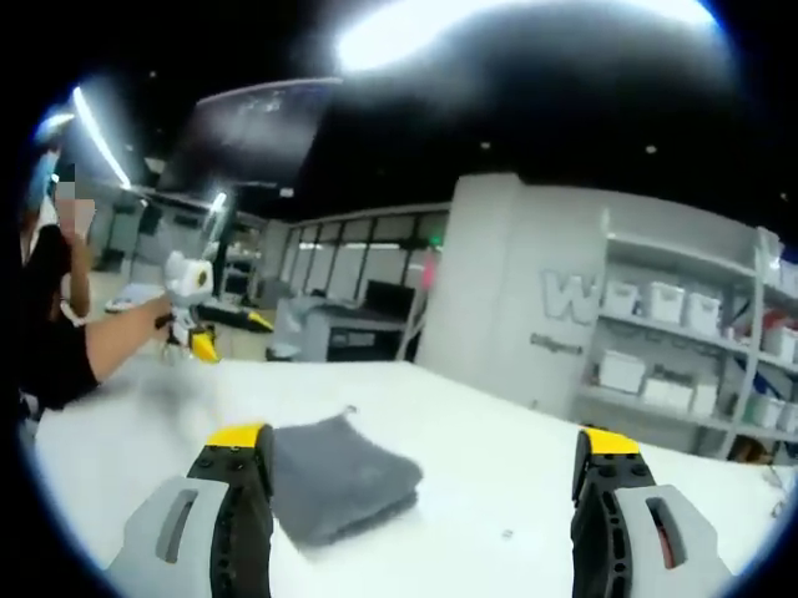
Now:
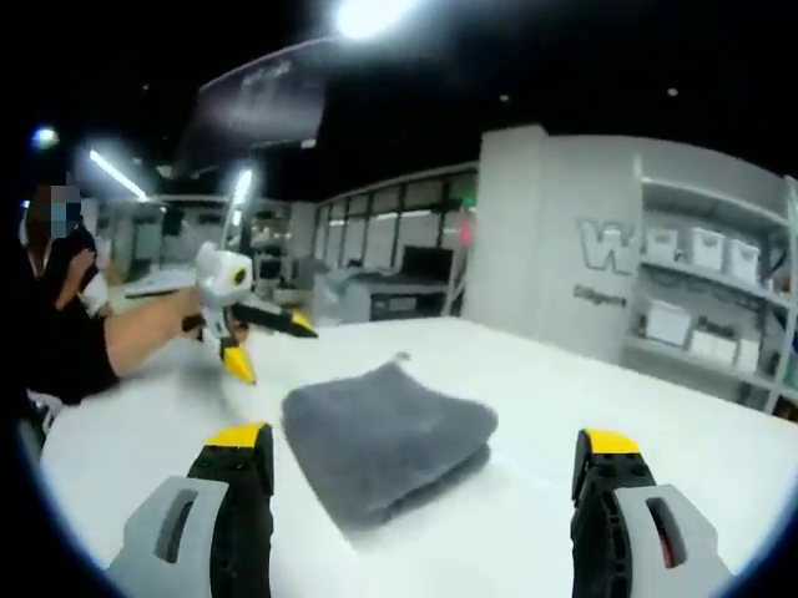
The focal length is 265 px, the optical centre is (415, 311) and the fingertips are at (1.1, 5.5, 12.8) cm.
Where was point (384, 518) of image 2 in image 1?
[330, 542]
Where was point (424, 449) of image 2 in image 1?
[363, 489]
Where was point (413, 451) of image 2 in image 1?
[354, 490]
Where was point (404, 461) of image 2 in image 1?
[347, 497]
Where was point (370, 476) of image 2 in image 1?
[321, 505]
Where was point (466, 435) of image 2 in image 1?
[397, 483]
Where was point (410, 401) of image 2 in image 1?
[354, 449]
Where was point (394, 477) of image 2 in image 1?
[339, 509]
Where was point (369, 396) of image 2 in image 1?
[319, 441]
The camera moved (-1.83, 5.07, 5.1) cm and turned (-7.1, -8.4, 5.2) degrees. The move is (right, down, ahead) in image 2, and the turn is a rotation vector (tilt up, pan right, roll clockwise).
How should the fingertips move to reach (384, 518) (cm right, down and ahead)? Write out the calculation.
Same point in image 1: (330, 542)
Lens distortion: too large to triangulate
Estimated depth ≈ 16.7 cm
Right of the camera ≈ -2.6 cm
Down from the camera ≈ 17.0 cm
Offset = (right, down, depth) - fingertips = (-2.6, 17.0, 16.7) - (1.1, 5.5, 12.8) = (-3.7, 11.5, 3.9) cm
Is that point where the fingertips would close? no
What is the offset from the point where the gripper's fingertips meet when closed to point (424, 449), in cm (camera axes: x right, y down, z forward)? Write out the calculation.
Same point in image 1: (363, 489)
Lens distortion: too large to triangulate
Estimated depth ≈ 19.7 cm
Right of the camera ≈ 0.7 cm
Down from the camera ≈ 11.3 cm
Offset = (right, down, depth) - fingertips = (0.7, 11.3, 19.7) - (1.1, 5.5, 12.8) = (-0.4, 5.8, 6.9) cm
Is that point where the fingertips would close? no
